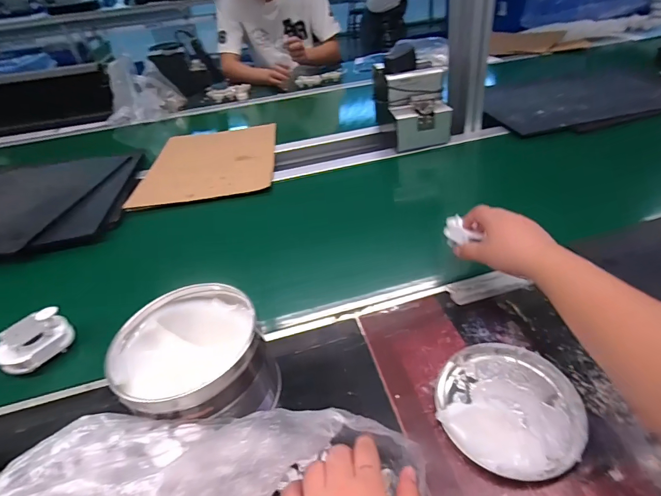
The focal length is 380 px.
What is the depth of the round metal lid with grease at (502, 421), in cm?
36.0
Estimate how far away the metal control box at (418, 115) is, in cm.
82.2
